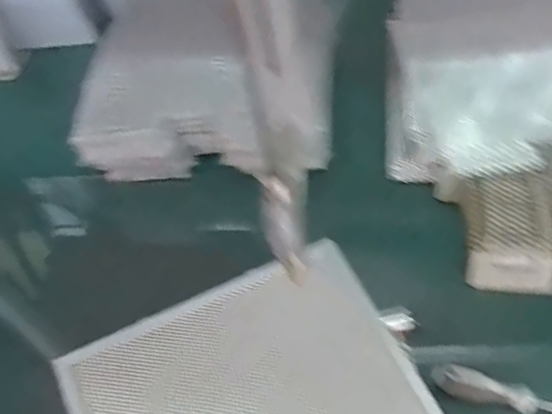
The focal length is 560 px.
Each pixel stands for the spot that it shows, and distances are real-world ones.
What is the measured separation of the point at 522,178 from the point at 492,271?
11.0 centimetres

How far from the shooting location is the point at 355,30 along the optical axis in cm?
115.1

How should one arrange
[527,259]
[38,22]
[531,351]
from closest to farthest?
[527,259], [531,351], [38,22]

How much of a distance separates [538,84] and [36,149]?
913mm

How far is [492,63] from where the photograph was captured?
67.0 centimetres

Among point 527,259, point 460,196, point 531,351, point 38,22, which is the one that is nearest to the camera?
point 527,259

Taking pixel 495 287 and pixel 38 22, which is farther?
pixel 38 22

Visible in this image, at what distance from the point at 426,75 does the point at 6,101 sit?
713 millimetres

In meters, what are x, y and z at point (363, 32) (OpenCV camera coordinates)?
(0.179, -0.345, 1.154)

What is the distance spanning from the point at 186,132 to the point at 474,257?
1.201 feet

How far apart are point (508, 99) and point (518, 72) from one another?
0.035 metres

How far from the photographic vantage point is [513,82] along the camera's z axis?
658 millimetres

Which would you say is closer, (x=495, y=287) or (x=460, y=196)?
(x=495, y=287)

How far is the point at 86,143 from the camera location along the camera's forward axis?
2.274 ft

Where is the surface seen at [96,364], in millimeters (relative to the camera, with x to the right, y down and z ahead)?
(-158, 141, 502)

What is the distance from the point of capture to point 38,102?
1.061 metres

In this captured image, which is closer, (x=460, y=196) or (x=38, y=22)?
(x=460, y=196)

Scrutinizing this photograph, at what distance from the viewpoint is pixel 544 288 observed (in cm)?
55.1

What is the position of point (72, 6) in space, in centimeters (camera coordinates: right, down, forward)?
(-31.7, -31.2, 96.4)

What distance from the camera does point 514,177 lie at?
587mm

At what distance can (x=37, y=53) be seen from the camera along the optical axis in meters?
0.976

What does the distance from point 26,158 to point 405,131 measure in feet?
2.624

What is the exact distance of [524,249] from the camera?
1.820 ft
